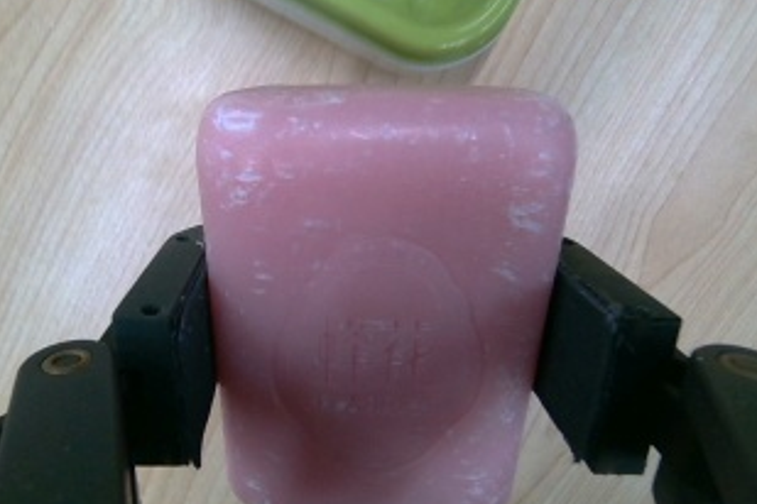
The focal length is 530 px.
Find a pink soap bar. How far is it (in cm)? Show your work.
Position in the image: (388, 192)
Endpoints: (214, 305), (545, 305)
Size in the image = 545 - 214 = 331 px
True size ~ 4.8 cm
Depth = focal length * true size / size in the image = 530 * 4.8 / 331 = 7.7 cm
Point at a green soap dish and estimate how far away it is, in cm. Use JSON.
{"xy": [420, 15], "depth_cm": 12.4}
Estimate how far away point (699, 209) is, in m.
0.174
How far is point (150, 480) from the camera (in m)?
0.188
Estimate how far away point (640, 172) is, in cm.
17.1
